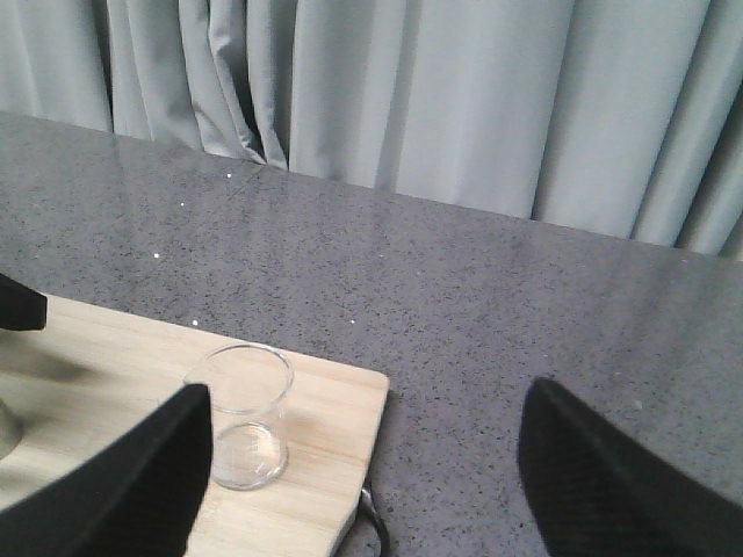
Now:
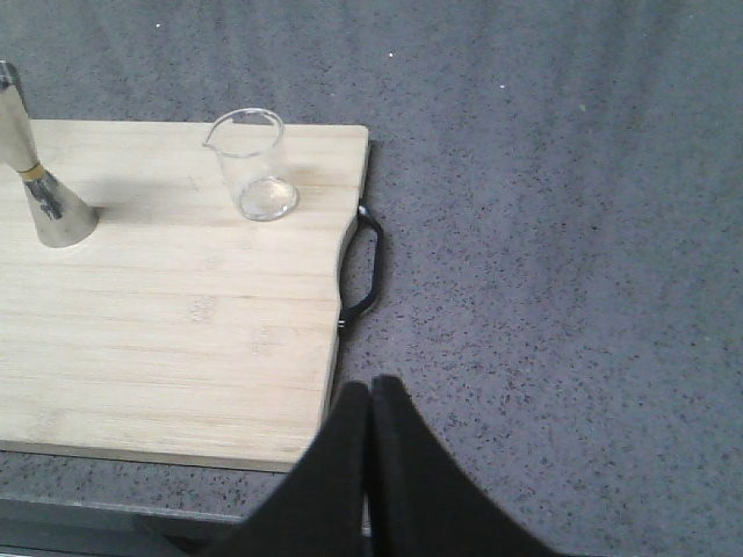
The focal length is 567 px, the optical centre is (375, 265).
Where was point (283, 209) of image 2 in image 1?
[264, 476]
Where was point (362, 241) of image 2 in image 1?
[358, 545]
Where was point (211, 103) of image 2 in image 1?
[214, 304]
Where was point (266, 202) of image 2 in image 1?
[244, 460]
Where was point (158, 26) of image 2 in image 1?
[182, 205]
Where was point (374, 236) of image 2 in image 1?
[375, 538]
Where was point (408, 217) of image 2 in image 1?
[422, 517]
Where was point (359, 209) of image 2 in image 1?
[362, 495]
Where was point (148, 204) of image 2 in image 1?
[91, 429]
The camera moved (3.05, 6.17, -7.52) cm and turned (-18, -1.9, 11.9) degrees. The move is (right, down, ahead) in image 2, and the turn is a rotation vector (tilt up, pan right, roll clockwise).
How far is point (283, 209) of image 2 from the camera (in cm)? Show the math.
In image 1: (264, 476)
Lens distortion: small
Corrected for the turn = (264, 476) rotated by (18, 1.9, -11.9) degrees = (315, 304)
Shift in y = 304 − 209 = 95 px
Pixels from centre = 304 − 265 = 39 px
Depth = (focal length × move down − pixels from centre × move ahead) / shift = (567 × 6.17 − 39 × (-7.52)) / 95 = (3498.39 − (-293.28)) / 95 = 3791.67 / 95 = 39.9 cm
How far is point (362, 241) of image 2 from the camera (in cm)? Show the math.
In image 1: (358, 545)
Lens distortion: small
Corrected for the turn = (358, 545) rotated by (18, 1.9, -11.9) degrees = (413, 345)
Shift in y = 345 − 241 = 104 px
Pixels from centre = 345 − 265 = 80 px
Depth = (focal length × move down − pixels from centre × move ahead) / shift = (567 × 6.17 − 80 × (-7.52)) / 104 = (3498.39 − (-601.6)) / 104 = 4099.99 / 104 = 39.4 cm
